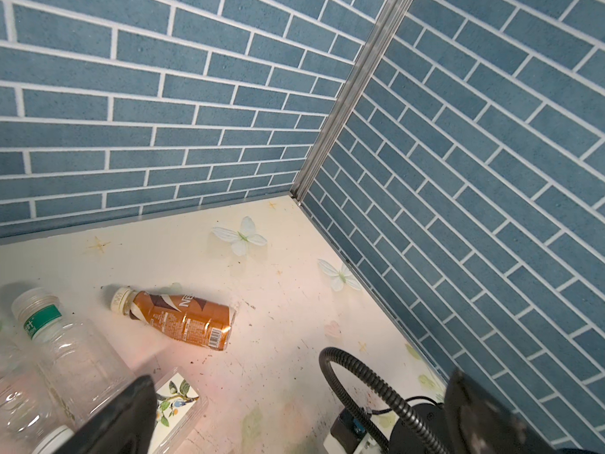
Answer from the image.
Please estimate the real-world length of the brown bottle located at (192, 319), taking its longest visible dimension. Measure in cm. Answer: approx. 16.6 cm
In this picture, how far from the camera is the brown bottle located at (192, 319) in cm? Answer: approx. 40.3 cm
